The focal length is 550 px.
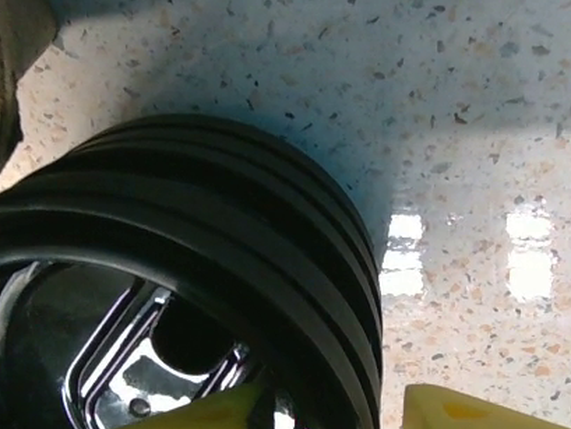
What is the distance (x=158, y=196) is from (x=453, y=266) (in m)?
0.087

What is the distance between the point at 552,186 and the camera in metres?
0.127

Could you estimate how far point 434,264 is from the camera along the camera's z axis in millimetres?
143

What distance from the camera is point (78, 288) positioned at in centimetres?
10.8

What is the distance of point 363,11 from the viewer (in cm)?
11.8

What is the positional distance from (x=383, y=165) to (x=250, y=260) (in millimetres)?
63

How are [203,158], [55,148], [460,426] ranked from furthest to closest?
1. [55,148]
2. [203,158]
3. [460,426]

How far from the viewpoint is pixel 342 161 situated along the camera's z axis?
0.136 metres

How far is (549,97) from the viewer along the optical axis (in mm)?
118

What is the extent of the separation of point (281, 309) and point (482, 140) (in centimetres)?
7.4

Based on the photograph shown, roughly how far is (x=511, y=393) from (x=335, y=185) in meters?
0.084

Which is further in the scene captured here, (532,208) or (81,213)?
(532,208)

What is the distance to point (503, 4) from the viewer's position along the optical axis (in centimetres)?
11.1

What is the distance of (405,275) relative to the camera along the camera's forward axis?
146mm

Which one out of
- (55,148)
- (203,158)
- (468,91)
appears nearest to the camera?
(203,158)

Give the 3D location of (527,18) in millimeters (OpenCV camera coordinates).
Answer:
(51, -42, 112)

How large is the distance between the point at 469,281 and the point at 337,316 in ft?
0.223

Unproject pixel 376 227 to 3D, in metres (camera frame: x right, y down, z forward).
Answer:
(0.024, 0.003, 0.142)

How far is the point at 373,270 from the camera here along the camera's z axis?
126mm

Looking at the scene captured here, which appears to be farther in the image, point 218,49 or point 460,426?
point 218,49

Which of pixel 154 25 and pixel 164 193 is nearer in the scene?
pixel 164 193

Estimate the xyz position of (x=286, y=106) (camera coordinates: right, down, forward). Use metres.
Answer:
(0.001, -0.026, 0.132)

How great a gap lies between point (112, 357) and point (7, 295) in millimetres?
23
